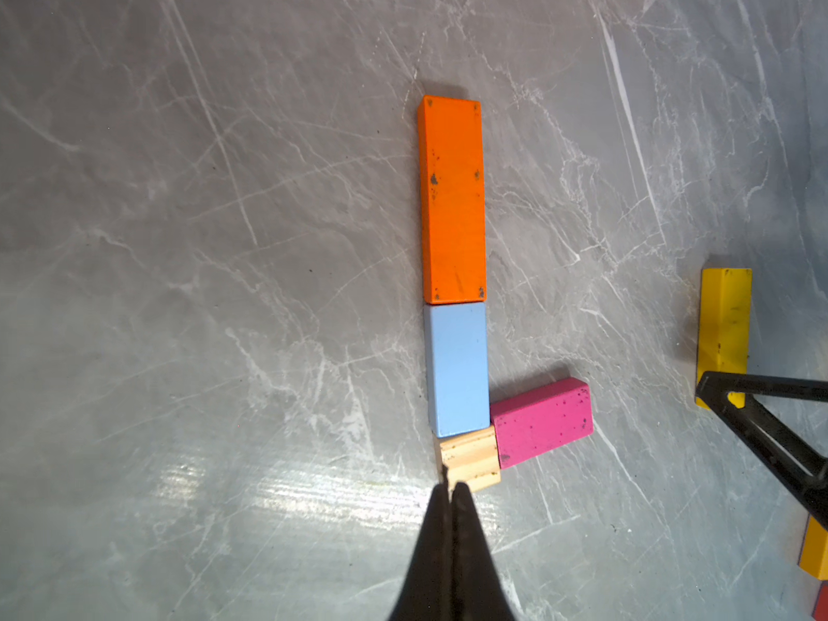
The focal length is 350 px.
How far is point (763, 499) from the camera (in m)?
0.281
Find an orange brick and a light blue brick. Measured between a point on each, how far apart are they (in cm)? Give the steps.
Orange brick: pixel (452, 198), depth ~ 16.3 cm
Light blue brick: pixel (458, 370), depth ~ 16.9 cm
Offset in the image plane ~ 7.6 cm
Depth offset = 16.9 - 16.3 = 0.6 cm
Distance = sqrt(offset in the image plane**2 + depth offset**2) = sqrt(7.6**2 + 0.6**2) = 7.6 cm
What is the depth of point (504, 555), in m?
0.203
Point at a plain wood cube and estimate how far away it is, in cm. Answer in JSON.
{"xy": [469, 456], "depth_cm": 17.5}
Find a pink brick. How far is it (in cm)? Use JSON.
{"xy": [542, 422], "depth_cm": 18.7}
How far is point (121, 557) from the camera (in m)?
0.142
